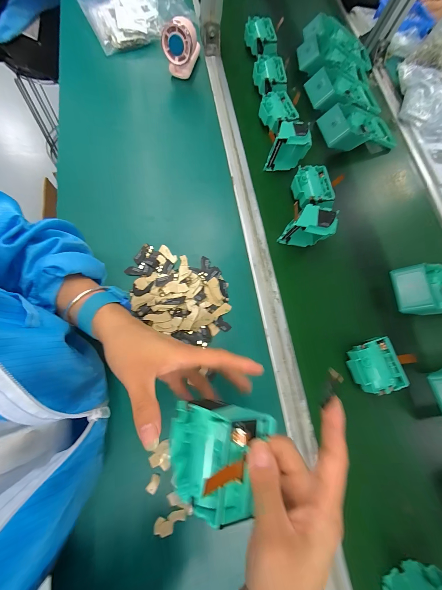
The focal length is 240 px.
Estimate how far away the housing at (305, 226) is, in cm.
40.1
